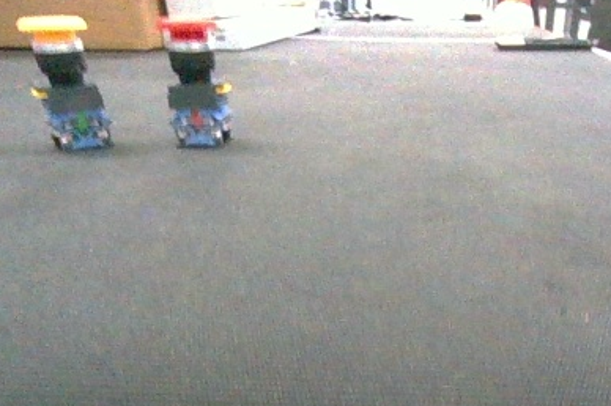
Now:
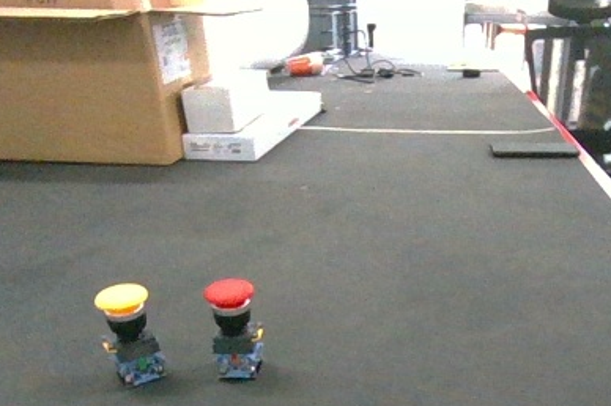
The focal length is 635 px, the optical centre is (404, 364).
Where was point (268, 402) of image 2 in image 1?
[235, 158]
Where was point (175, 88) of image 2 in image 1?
out of view
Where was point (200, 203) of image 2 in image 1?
hidden
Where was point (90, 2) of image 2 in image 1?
out of view
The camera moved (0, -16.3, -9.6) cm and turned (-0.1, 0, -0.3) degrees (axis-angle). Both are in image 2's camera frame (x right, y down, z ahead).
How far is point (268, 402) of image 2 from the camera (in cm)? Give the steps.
Same point in image 1: (235, 158)
Lens distortion: small
Corrected for the turn = (235, 158) rotated by (0.1, 0, 0.3) degrees = (236, 156)
Disparity in y = 156 − 402 = -246 px
Pixels from centre = 156 − 364 = -208 px
Depth = (focal length × move down − pixels from centre × move ahead) / disparity = (635 × (-16.3) − (-208) × (-9.6)) / (-246) = (-10350.5 − 1996.8) / (-246) = -12347.3 / (-246) = 50.2 cm
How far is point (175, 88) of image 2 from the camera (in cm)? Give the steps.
Same point in image 1: out of view, so can't triangulate
Estimated depth ≈ 111.7 cm
